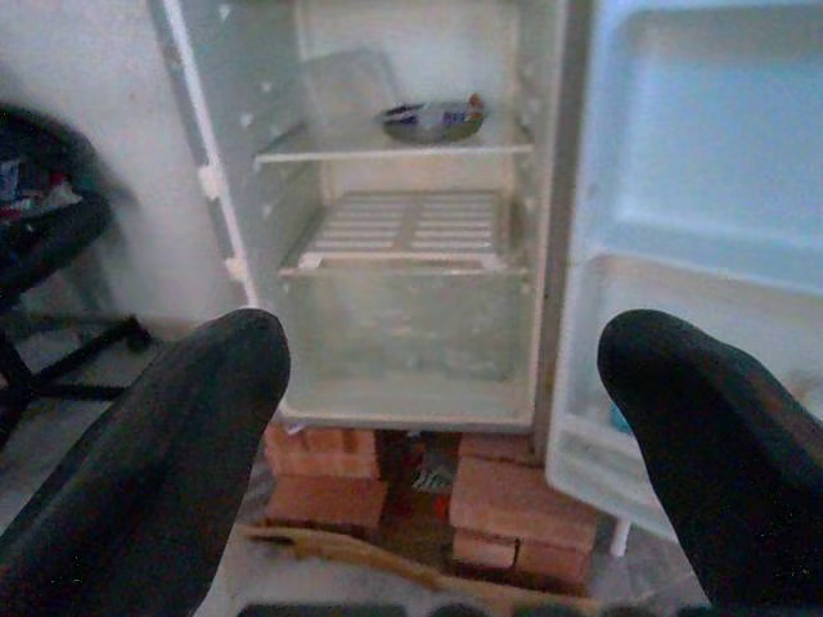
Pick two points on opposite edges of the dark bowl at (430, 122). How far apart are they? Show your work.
True size ≈ 13.9 cm
Endpoints: (384, 129), (485, 114)
Apparent size = sqrt((485 - 384)^2 + (129 - 114)^2) = 102 px
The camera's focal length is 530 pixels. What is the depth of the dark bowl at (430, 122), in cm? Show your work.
Distance = focal length * true size / apparent size = 530 * 13.9 / 102 = 72.2 cm
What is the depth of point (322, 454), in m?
0.924
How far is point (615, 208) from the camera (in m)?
0.496
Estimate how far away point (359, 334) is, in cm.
88.4
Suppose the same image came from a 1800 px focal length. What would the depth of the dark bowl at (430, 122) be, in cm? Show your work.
Distance = focal length * true size / apparent size = 1800 * 13.9 / 102 = 245.3 cm
